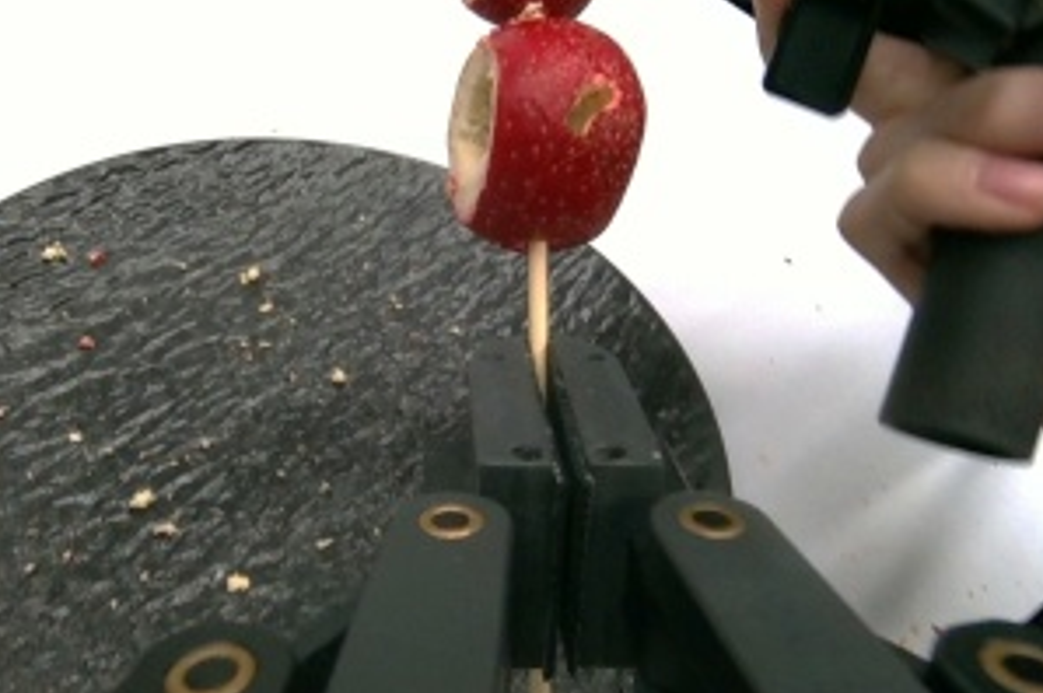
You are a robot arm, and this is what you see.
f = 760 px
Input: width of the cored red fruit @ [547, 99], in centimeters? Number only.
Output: 2.5
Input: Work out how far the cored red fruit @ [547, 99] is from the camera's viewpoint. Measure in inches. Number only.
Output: 3.5
